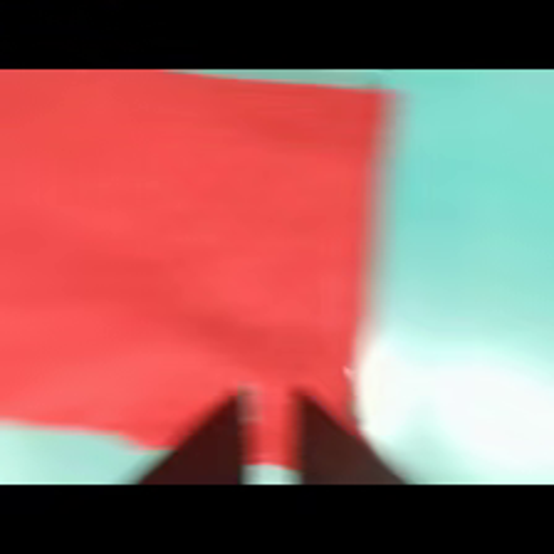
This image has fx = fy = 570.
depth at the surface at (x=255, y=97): 28.1 centimeters.
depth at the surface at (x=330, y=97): 27.5 centimeters.
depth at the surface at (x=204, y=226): 30.2 centimeters.
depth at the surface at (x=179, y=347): 32.3 centimeters.
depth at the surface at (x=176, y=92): 28.7 centimeters.
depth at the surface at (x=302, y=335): 30.8 centimeters.
